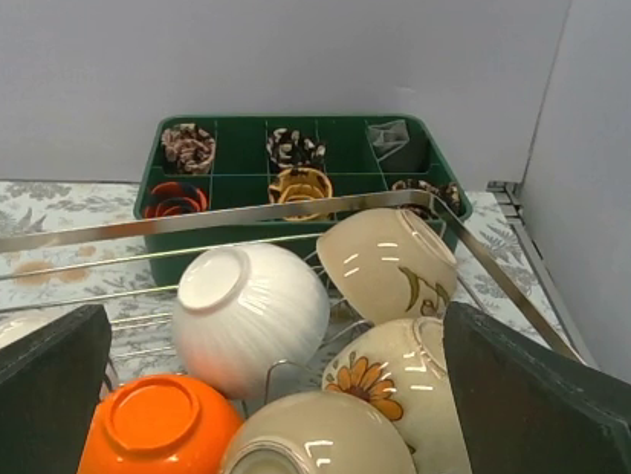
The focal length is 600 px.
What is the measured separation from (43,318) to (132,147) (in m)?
0.36

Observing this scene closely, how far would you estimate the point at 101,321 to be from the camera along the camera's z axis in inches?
5.48

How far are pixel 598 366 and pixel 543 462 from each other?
0.53 meters

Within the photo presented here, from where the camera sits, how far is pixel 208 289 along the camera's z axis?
0.40 metres

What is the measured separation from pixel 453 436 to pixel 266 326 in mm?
130

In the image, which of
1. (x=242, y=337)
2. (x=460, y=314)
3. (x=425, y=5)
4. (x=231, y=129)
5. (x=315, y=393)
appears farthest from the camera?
(x=231, y=129)

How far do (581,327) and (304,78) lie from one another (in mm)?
396

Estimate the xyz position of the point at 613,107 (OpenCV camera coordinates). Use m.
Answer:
(0.274, -0.119, 0.568)

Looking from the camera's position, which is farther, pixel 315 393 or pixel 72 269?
pixel 72 269

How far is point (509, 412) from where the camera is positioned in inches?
4.27

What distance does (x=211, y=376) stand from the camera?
39.3 centimetres

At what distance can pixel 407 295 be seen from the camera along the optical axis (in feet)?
1.38

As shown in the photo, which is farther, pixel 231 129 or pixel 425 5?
pixel 231 129

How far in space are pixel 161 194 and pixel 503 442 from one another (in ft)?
1.66

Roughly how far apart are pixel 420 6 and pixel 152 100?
321mm

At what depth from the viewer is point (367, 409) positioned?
317 millimetres

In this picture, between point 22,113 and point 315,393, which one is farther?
point 22,113

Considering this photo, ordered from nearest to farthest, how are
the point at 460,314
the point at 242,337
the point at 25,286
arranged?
the point at 460,314 < the point at 242,337 < the point at 25,286

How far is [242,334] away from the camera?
15.05 inches

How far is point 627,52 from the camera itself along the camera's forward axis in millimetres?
548

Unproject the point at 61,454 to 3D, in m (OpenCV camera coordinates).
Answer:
(-0.050, 0.043, 0.114)

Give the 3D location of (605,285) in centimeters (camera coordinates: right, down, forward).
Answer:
(26.7, 4.4, 56.6)

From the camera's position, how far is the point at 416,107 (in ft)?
2.36
